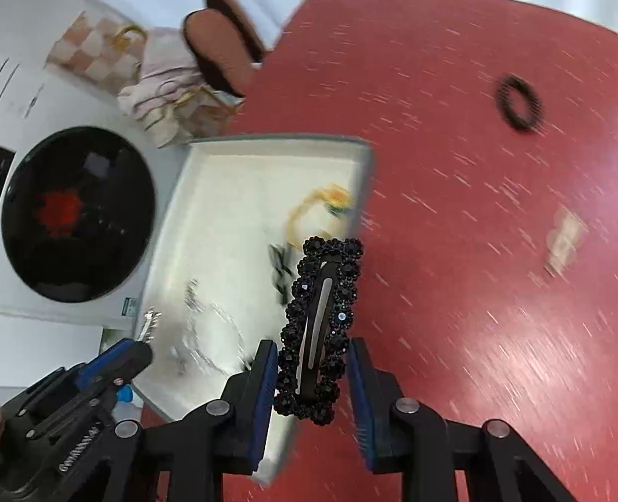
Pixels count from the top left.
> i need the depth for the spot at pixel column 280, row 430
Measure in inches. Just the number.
9.2
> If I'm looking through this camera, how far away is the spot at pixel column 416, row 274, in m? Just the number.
0.220
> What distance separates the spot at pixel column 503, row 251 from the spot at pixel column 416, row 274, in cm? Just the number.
7.0
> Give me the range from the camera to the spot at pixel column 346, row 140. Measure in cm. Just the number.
23.5
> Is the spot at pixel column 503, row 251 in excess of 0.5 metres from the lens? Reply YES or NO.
NO.
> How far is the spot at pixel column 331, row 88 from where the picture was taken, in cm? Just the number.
29.8
